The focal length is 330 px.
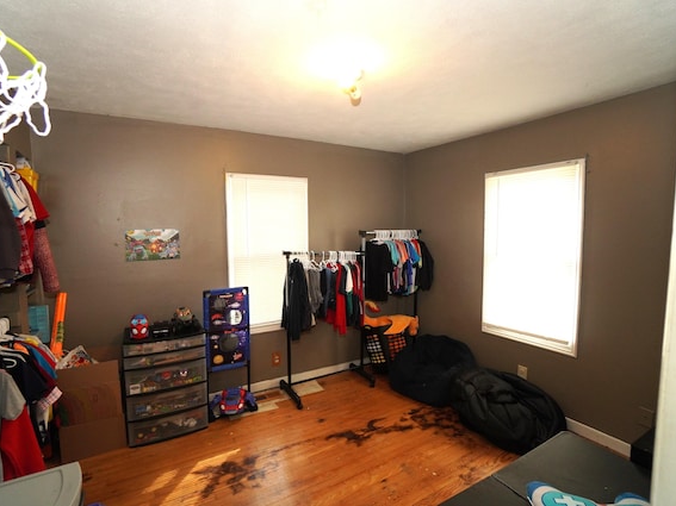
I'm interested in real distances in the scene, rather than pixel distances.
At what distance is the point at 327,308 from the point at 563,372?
6.97ft

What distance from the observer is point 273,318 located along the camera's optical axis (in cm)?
346

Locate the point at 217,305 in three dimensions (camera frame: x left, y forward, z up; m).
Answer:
(1.09, 2.93, -0.47)

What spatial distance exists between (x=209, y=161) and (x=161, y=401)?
210 cm

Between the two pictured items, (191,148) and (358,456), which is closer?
(358,456)

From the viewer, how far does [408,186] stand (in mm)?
4230

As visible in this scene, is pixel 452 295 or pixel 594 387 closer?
pixel 594 387

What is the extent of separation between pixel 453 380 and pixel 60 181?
12.3 feet

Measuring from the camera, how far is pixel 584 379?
107 inches

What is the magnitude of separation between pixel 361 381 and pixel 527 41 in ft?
10.7

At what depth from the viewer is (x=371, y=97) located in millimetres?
2373

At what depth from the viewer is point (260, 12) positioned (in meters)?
1.42

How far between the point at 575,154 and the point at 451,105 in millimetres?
1082

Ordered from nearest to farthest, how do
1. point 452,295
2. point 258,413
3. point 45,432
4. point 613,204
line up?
point 45,432, point 613,204, point 258,413, point 452,295

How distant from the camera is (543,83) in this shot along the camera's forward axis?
7.23 ft

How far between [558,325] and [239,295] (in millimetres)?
2795

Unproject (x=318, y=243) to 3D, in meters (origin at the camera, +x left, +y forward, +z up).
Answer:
(0.22, 3.69, 0.11)

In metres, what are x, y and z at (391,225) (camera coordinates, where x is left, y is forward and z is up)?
(-0.68, 4.23, 0.35)

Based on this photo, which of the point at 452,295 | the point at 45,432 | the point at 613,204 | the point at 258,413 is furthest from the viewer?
the point at 452,295

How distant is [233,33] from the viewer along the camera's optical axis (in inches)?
61.8

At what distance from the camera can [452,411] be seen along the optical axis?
309 centimetres

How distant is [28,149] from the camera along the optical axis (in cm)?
237

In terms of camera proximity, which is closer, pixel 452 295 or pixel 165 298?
pixel 165 298
